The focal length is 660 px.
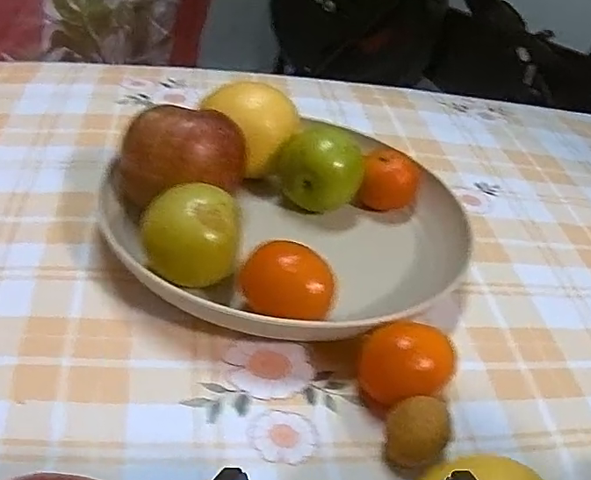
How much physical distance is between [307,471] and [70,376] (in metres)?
0.105

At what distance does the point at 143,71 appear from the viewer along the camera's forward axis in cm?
52.6

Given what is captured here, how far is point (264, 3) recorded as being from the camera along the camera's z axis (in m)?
1.701

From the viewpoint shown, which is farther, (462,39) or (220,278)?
(462,39)

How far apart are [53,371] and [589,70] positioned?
3.888 feet

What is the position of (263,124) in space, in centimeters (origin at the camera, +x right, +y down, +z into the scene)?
(-1.8, -6.5, 36.4)

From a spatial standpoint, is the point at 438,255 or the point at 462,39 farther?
the point at 462,39

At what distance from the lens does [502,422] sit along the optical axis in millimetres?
271

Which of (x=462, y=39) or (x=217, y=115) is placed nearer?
(x=217, y=115)

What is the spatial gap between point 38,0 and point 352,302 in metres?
0.692

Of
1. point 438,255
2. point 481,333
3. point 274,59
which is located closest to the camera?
point 481,333

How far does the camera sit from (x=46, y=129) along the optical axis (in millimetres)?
422

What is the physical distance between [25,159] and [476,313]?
0.284 m

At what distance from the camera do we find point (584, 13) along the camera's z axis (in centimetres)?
138.3

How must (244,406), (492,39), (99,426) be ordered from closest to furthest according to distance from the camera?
(99,426) → (244,406) → (492,39)

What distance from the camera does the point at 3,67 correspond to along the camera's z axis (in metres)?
0.507

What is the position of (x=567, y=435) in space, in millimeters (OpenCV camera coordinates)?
(123, 87, 270)

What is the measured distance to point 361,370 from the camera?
0.266m

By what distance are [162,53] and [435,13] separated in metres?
0.612

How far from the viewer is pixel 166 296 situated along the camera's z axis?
0.905ft

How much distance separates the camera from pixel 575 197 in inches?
18.28

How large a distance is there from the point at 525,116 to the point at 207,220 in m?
0.408

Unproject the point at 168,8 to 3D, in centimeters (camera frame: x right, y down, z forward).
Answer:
(-21.2, -38.6, 102.8)
